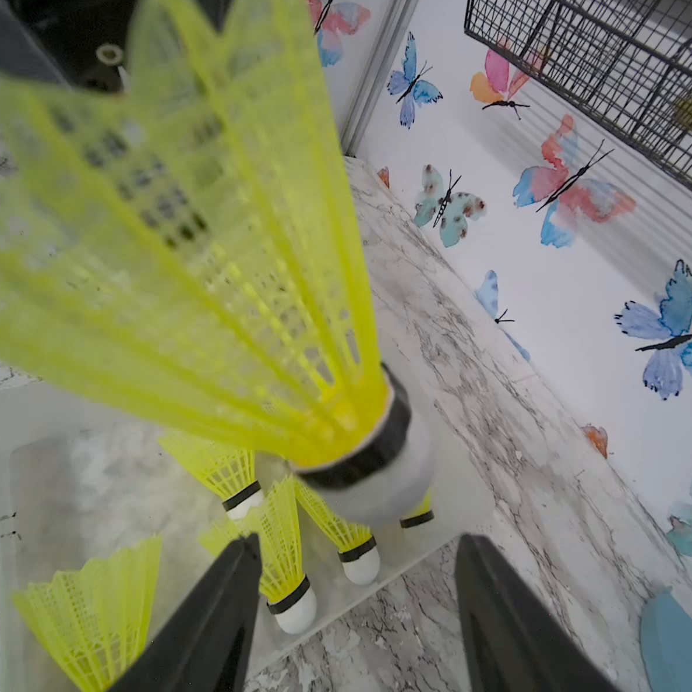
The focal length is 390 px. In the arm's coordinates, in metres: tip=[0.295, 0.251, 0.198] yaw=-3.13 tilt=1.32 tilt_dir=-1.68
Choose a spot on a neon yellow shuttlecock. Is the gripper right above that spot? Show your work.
Neon yellow shuttlecock: pixel (273, 521)
Spot straight below the gripper: (206, 689)
Offset right in the picture: about 0.011 m
Offset up in the picture: about 0.065 m
Picture right, in the arm's axes = (cos(yaw), sin(yaw)) = (cos(-3.13), sin(-3.13)) = (-1.000, -0.012)
Picture up, in the arm's axes = (-sin(yaw), cos(yaw)) = (0.012, -1.000)
Move = offset right * picture right + offset up * picture up = 0.011 * (-1.000, -0.012) + 0.065 * (0.012, -1.000) = (-0.010, -0.065) m
Goal = tip + move = (0.295, 0.251) + (-0.010, -0.065) = (0.285, 0.186) m
Distance to move = sqrt((-0.010)^2 + (-0.065)^2) = 0.066 m
Lined up (within 0.02 m)? 0.066 >= 0.02, so no
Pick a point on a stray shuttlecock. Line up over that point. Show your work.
Stray shuttlecock: pixel (223, 465)
Spot straight below the gripper: (206, 689)
Offset right in the picture: about -0.023 m (as if seen from straight overhead; perspective puts the point's pixel right of the landing spot)
Offset up in the picture: about 0.094 m
Picture right, in the arm's axes = (cos(yaw), sin(yaw)) = (cos(-3.13), sin(-3.13)) = (-1.000, -0.012)
Picture up, in the arm's axes = (-sin(yaw), cos(yaw)) = (0.012, -1.000)
Move = offset right * picture right + offset up * picture up = -0.023 * (-1.000, -0.012) + 0.094 * (0.012, -1.000) = (0.024, -0.094) m
Goal = tip + move = (0.295, 0.251) + (0.024, -0.094) = (0.319, 0.157) m
Distance to move = sqrt(0.024^2 + (-0.094)^2) = 0.097 m
Already lined up (within 0.02 m)? 0.097 >= 0.02, so no
